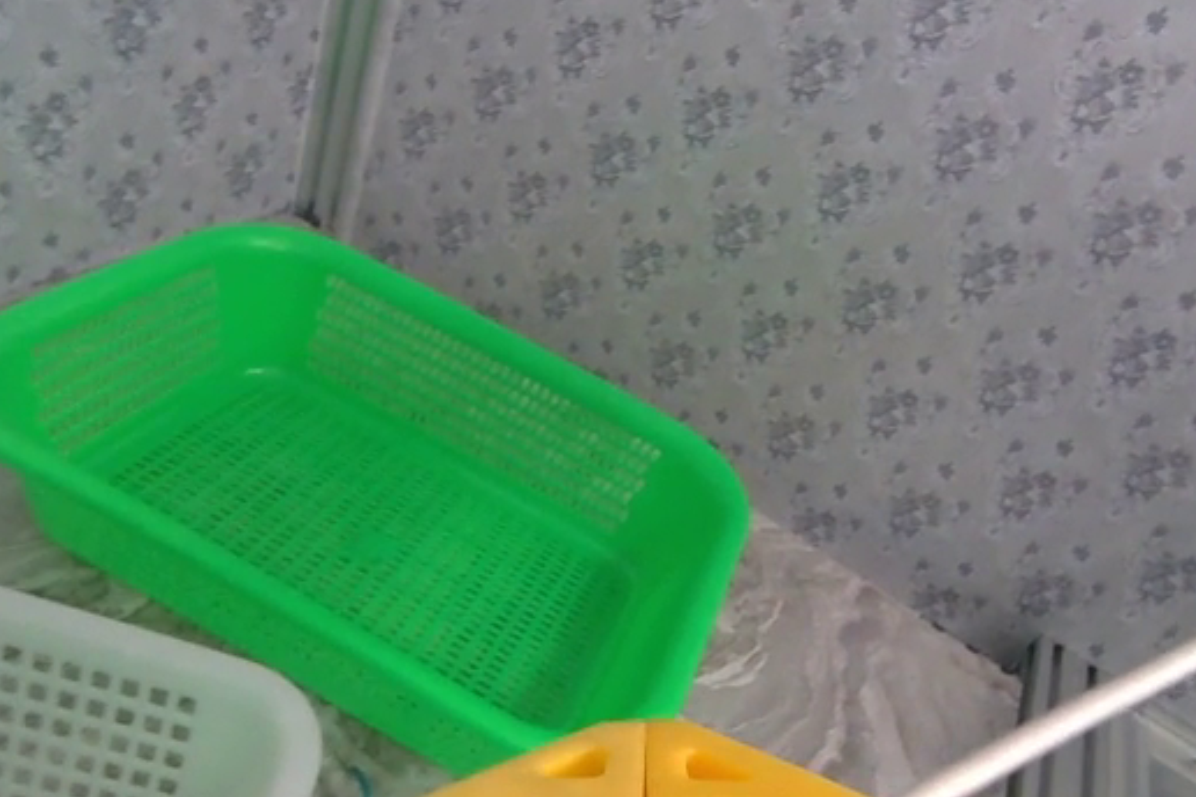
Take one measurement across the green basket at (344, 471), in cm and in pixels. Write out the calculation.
True size ~ 37.1 cm
Opposite edges: (31, 300), (694, 668)
Size in pixels = sqrt((694 - 31)**2 + (668 - 300)**2) = 758 px
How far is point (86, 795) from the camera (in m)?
0.351
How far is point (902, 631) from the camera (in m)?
0.659
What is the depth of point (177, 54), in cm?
63.0
